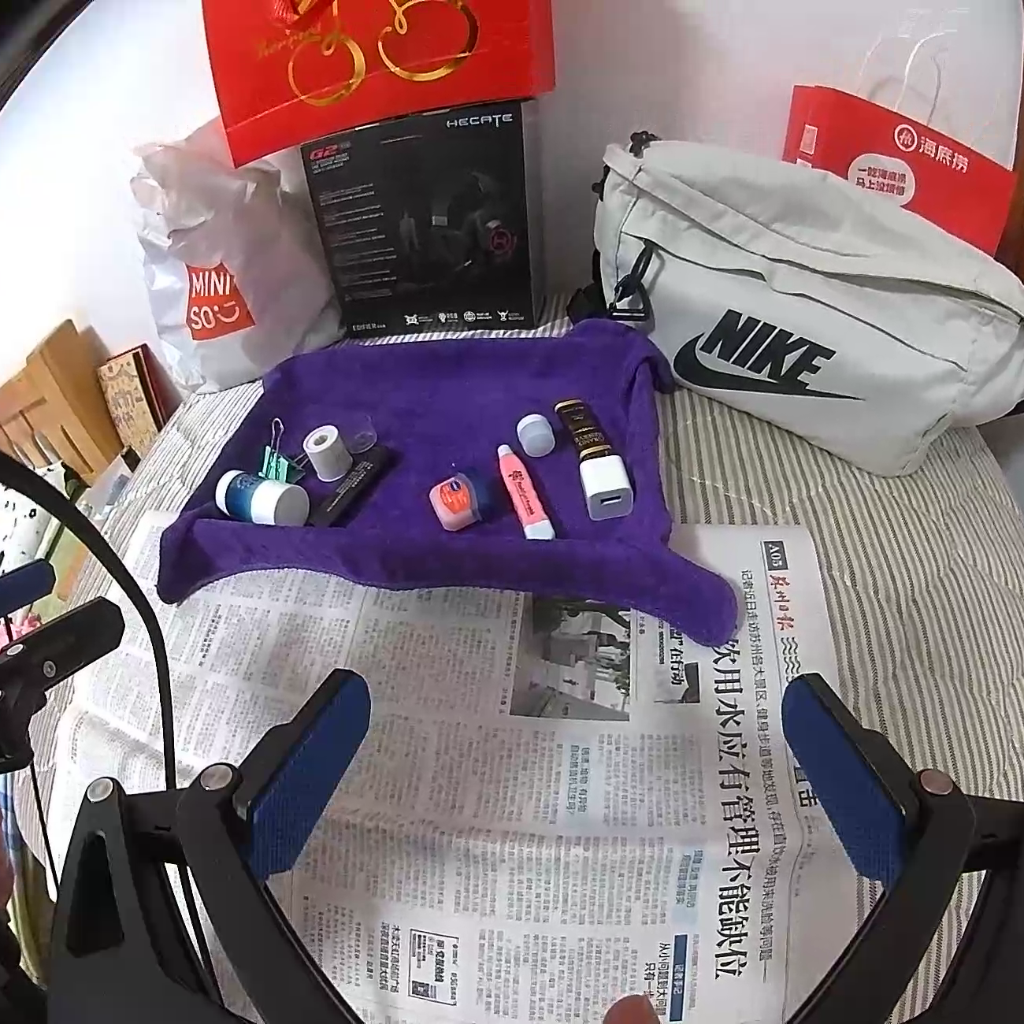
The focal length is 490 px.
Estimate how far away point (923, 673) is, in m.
0.232
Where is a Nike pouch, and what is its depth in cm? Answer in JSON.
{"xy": [818, 314], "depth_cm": 27.4}
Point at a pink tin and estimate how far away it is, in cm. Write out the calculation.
Pixel: (455, 498)
Edges: (434, 511), (493, 487)
Size in the image = √((493 - 434)² + (511 - 487)²) = 64 px
Real size ≈ 4.0 cm
Depth = focal length · real size / size in the image = 490 · 4.0 / 64 = 30.6 cm
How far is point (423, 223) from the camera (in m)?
0.359
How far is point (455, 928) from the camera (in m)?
0.161
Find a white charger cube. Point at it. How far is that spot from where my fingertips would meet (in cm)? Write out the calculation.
Where the fingertips would meet: at (581, 669), depth ≈ 12.9 cm
White charger cube: at (606, 489), depth ≈ 28.0 cm
Ahead = object depth - fingertip depth = 28.0 - 12.9 = 15.1 cm
Right of the fingertips ≈ 1.6 cm
Down from the fingertips ≈ -6.3 cm
Total distance = √(ahead² + right² + down²) = √(15.1² + 1.6² + (-6.3)²) = 16.4 cm
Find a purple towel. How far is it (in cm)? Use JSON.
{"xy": [440, 378], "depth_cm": 38.5}
